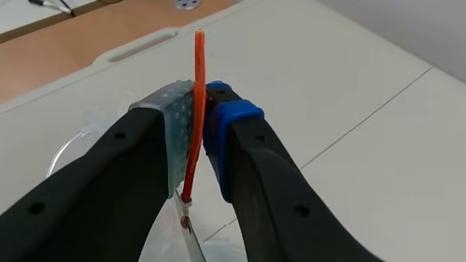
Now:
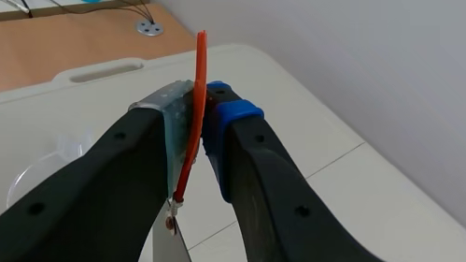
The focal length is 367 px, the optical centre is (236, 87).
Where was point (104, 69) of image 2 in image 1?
[139, 44]
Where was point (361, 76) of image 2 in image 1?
out of view
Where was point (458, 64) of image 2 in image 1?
out of view
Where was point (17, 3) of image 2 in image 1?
[59, 6]
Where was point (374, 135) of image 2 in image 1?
[444, 60]
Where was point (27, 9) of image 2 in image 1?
[69, 10]
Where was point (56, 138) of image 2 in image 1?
[102, 118]
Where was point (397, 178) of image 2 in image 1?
out of view
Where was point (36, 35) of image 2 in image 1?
[81, 31]
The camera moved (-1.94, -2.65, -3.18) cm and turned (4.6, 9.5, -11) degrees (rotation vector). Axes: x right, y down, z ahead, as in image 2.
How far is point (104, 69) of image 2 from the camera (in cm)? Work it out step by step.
Same point in image 1: (139, 44)
Lens distortion: small
With the camera's turn undone = (139, 44) rotated by (-4.6, -9.5, 11) degrees = (80, 47)
Parallax in x = 80 - 104 = -24 px
Pixels from centre = 80 - 236 = -156 px
Depth = (focal length × move right - pixels from centre × move ahead) / parallax = (367 × (-1.94) - (-156) × (-3.18)) / (-24) = (-711.98 - 496.08) / (-24) = -1208.06 / (-24) = 50.3 cm
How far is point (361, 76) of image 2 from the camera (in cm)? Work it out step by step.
Same point in image 1: out of view, so can't triangulate
Depth ≈ 67.7 cm
